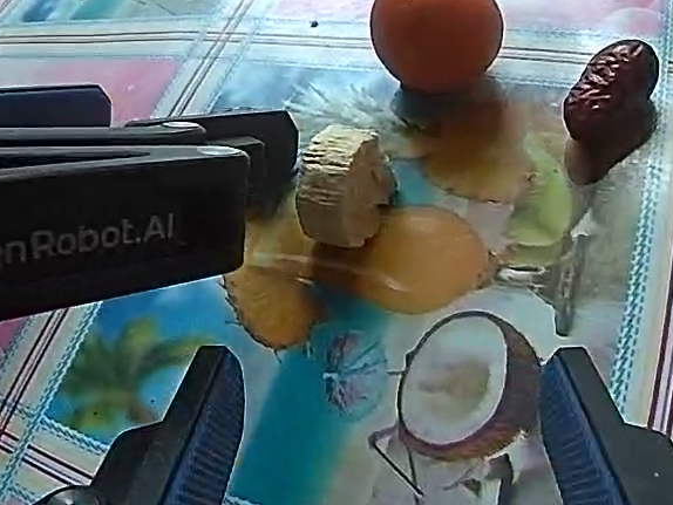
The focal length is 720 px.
Suppose a toy car drives from the wrinkled red date straight to the photo's left side. Does it have to cross the middle of the photo?
Answer:
Yes
Which direction, right or left, would the brown round fruit at 436,26 need to go to end up on the other side of the wrinkled red date as seen by the camera?
Answer:
Right
